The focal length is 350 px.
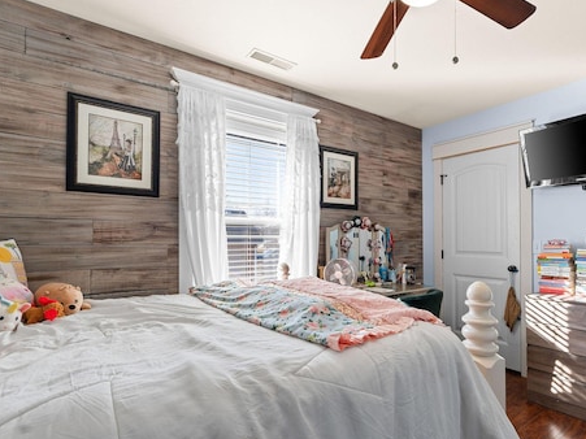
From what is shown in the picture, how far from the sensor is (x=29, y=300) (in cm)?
159

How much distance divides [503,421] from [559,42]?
7.87 ft

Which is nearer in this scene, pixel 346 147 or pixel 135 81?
pixel 135 81

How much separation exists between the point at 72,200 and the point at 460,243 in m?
3.40

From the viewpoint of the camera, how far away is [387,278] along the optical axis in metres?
3.29

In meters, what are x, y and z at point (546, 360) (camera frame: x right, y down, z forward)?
(1.86, 1.03, 2.34)

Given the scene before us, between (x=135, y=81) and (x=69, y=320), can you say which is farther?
(x=135, y=81)

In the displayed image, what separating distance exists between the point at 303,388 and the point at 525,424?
2255 mm

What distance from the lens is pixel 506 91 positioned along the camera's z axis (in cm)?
297

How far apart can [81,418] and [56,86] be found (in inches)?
81.4

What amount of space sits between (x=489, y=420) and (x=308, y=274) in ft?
6.26

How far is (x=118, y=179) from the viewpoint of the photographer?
7.38 feet

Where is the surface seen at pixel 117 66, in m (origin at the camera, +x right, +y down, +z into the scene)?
(-1.08, -0.94, 2.30)

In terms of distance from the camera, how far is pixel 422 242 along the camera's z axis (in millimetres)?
3911

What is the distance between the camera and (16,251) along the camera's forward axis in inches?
72.4

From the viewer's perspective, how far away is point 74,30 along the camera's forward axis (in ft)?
7.18

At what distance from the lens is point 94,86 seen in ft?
7.28

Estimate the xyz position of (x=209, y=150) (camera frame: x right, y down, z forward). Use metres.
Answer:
(-0.57, -0.48, 2.51)

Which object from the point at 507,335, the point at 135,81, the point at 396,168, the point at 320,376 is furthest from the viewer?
the point at 396,168

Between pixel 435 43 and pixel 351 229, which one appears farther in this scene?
pixel 351 229

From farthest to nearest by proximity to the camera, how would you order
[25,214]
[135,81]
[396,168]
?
[396,168] → [135,81] → [25,214]

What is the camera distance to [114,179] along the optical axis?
224cm

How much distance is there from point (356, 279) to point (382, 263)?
463 mm
